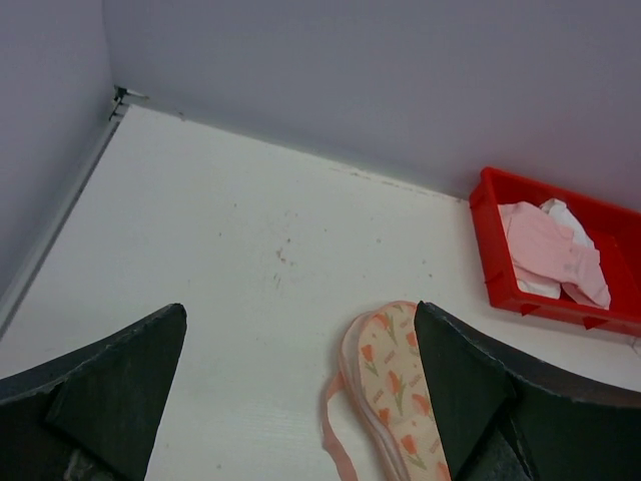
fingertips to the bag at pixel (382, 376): 16 inches
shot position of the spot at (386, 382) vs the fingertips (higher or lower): lower
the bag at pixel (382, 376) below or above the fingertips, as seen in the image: below
